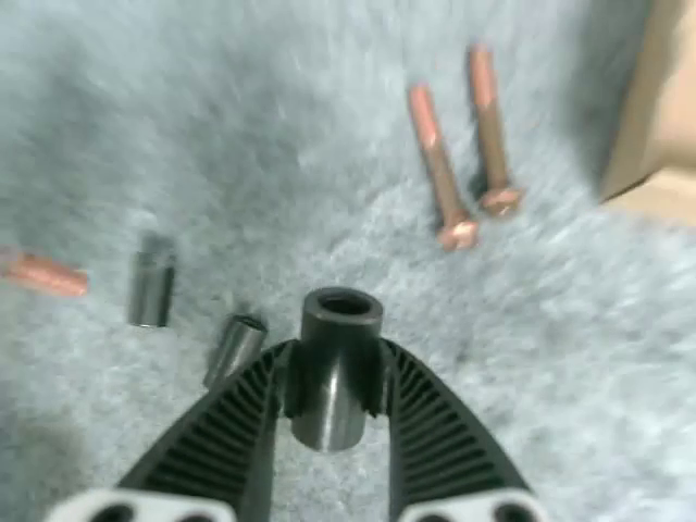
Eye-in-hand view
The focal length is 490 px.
Q1. Which one is more distant from the lens: point (407, 300) or point (665, 126)?
A1. Point (407, 300).

Q2. Depth of point (13, 475) from the viewer in centimetres? No need to be exact.
A2. 25 cm.

Q3. Estimate depth: point (342, 411). I need it in centimetres. No need to be exact.
A3. 12 cm.

Q4. Is point (195, 483) in front of point (184, 32), as seen from the camera? Write 1 for yes and 0 for no.
A4. 1

Q5. I'd like the distance from the camera to point (262, 200). I need it in centimetres. No need to be exact.
A5. 23 cm.

Q6. Point (407, 300) to point (13, 475), how far in centimetres? No need to be exact.
A6. 22 cm.

